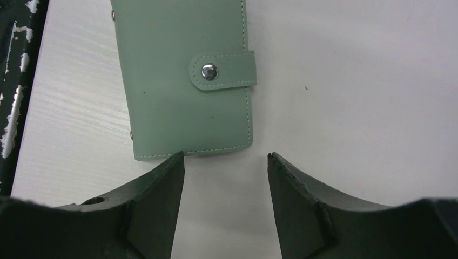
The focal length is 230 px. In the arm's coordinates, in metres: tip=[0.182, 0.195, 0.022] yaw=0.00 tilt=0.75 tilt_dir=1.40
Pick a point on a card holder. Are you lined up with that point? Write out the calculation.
Card holder: at (186, 59)
Where the gripper would land if it went straight down: (224, 155)
Offset right in the picture ~ -0.023 m
Offset up in the picture ~ 0.060 m
Picture right, in the arm's axes = (cos(yaw), sin(yaw)) = (cos(0.00), sin(0.00)) = (1.000, 0.000)
Picture up, in the arm's axes = (-sin(yaw), cos(yaw)) = (0.000, 1.000)
Move = offset right * picture right + offset up * picture up = -0.023 * (1.000, 0.000) + 0.060 * (0.000, 1.000) = (-0.023, 0.060) m
Goal = tip + move = (0.182, 0.195) + (-0.023, 0.060) = (0.159, 0.255) m
Distance to move = sqrt((-0.023)**2 + 0.060**2) = 0.064 m
Lined up (within 0.02 m)? 0.064 >= 0.02, so no
